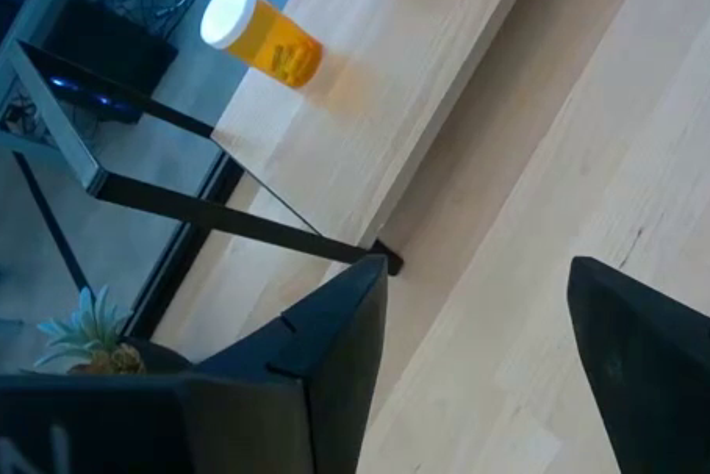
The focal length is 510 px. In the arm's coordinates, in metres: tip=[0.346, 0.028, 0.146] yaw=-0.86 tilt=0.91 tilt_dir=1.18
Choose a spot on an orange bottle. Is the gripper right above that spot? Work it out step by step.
Orange bottle: at (265, 36)
Going straight down, the gripper lands at: (625, 361)
Offset right in the image: about -0.174 m
Offset up in the image: about 0.200 m
Image right, in the arm's axes = (cos(yaw), sin(yaw)) = (cos(-0.86), sin(-0.86)) = (0.652, -0.758)
Image up, in the arm's axes = (-sin(yaw), cos(yaw)) = (0.758, 0.652)
Move = offset right * image right + offset up * image up = -0.174 * (0.652, -0.758) + 0.200 * (0.758, 0.652) = (0.038, 0.262) m
Goal = tip + move = (0.346, 0.028) + (0.038, 0.262) = (0.384, 0.290) m
Distance to move = sqrt(0.038^2 + 0.262^2) = 0.265 m
Lined up (within 0.02 m)? 0.265 >= 0.02, so no
